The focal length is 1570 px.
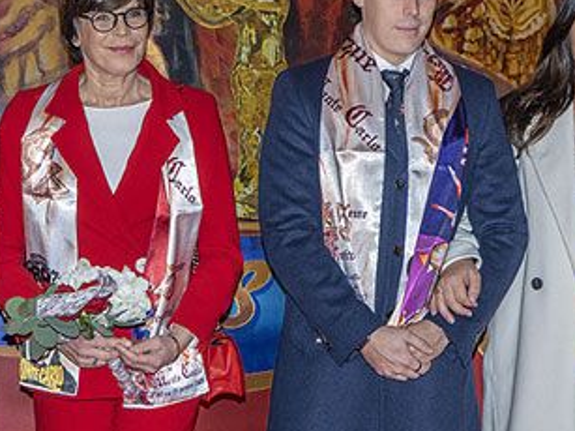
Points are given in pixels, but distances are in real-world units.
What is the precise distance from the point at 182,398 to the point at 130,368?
0.45 feet

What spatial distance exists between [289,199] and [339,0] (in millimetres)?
1396

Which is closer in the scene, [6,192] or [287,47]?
[6,192]

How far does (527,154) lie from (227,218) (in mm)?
780

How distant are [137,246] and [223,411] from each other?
5.01 feet

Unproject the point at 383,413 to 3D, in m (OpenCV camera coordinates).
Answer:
(0.21, 0.44, 3.54)

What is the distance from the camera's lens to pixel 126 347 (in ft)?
11.0

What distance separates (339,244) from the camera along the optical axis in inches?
140

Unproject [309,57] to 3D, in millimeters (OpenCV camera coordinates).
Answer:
(68, -484, 4808)

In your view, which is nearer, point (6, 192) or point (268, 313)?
point (6, 192)

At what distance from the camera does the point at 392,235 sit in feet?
11.7

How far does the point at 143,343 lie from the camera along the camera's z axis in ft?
11.0

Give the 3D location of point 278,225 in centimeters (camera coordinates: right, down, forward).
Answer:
(-2, 2, 355)

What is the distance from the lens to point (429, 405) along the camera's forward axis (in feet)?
11.6

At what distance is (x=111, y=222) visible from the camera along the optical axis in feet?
11.2

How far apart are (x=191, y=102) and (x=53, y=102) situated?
1.03 ft

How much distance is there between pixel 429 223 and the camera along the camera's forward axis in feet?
11.7

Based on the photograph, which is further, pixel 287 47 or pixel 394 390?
pixel 287 47

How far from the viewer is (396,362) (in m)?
3.46

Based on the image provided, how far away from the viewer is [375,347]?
3454 mm

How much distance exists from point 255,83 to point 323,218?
1.25 m
